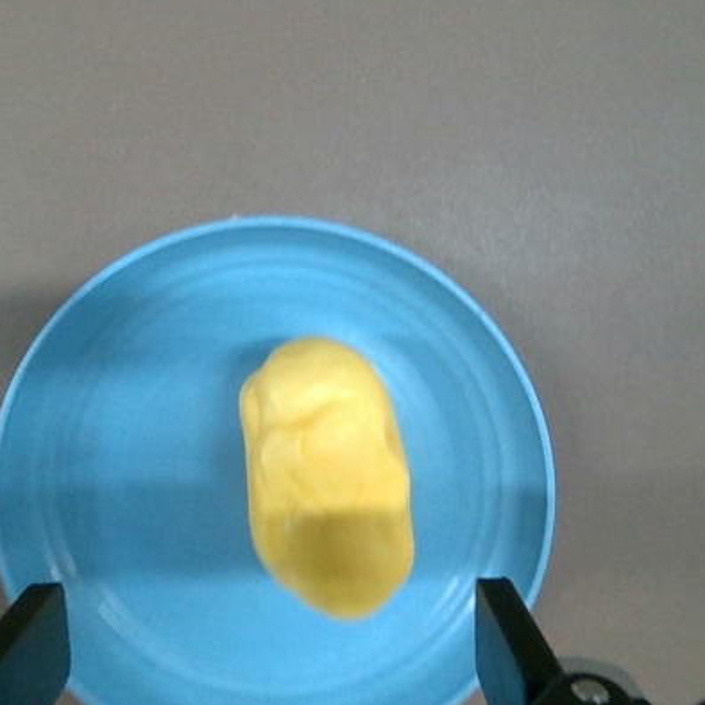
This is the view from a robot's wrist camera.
### Is the lumpy yellow-orange potato narrow enough relative to a 3 in gripper opening?
Yes

### To bring the flat blue plate @ x=117, y=448 to the lumpy yellow-orange potato, should the robot move it toward the left or the right side of the image?
Right

